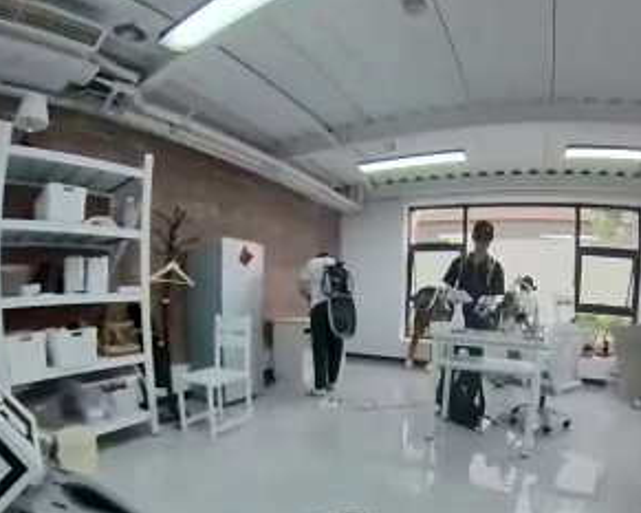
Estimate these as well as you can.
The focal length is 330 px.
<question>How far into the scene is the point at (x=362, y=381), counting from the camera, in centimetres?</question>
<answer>373 centimetres</answer>
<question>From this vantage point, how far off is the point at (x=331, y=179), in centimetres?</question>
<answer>524 centimetres</answer>
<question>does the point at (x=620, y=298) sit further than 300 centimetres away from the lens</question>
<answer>yes</answer>
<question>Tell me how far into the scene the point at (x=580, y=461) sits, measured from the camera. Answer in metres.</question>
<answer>1.50 metres</answer>
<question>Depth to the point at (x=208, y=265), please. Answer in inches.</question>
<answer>115 inches</answer>
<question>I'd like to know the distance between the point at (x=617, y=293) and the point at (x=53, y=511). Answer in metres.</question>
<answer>5.48 metres</answer>
